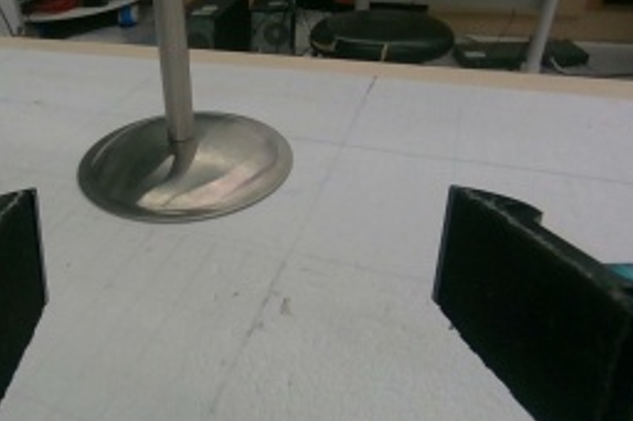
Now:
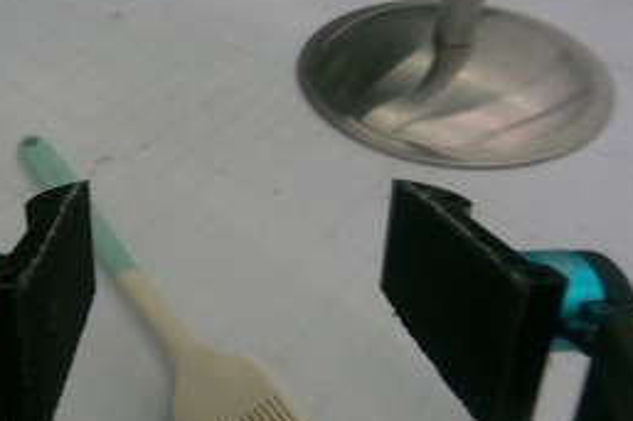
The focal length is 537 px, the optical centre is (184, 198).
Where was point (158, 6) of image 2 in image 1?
out of view
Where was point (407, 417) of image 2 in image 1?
[173, 387]
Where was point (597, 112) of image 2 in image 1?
[281, 167]
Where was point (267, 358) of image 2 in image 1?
[70, 379]
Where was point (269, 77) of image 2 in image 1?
[57, 186]
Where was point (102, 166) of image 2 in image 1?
out of view
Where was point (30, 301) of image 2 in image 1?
on the gripper
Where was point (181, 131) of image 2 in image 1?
out of view
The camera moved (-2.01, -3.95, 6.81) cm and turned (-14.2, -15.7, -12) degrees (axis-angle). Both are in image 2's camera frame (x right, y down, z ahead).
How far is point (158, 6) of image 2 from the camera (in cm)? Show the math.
Same point in image 1: out of view, so can't triangulate
Depth by eye ≈ 36.1 cm
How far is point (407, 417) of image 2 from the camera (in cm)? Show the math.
Same point in image 1: (173, 387)
Lens distortion: small
Corrected for the turn = (173, 387) rotated by (14.2, 15.7, 12) degrees = (294, 259)
Disparity in y = 259 − 417 = -158 px
Pixels from centre = 259 − 198 = 61 px
Depth = (focal length × move down − pixels from centre × move ahead) ÷ disparity = (537 × (-3.95) − 61 × 6.81) ÷ (-158) = (-2121.15 − 415.41) ÷ (-158) = -2536.56 ÷ (-158) = 16.1 cm
